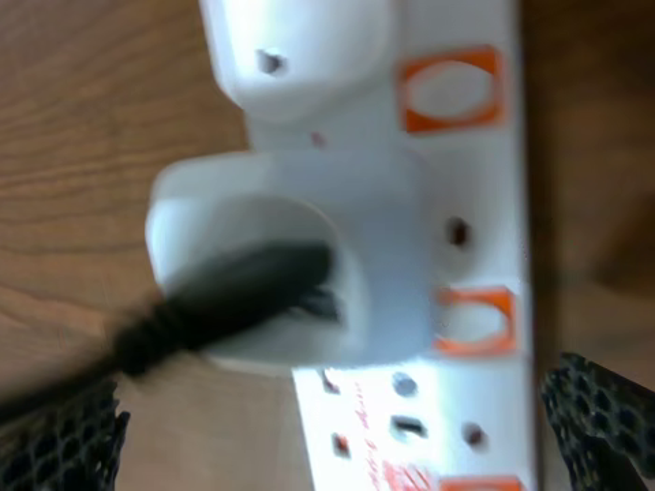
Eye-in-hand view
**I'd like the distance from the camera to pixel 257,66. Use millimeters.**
106 millimeters or so.

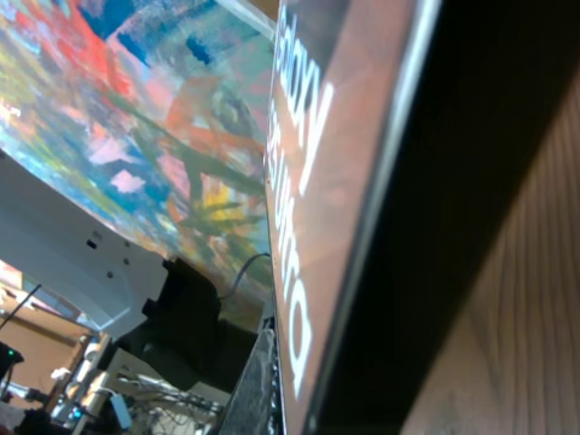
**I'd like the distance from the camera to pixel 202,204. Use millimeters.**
1259 millimeters or so.

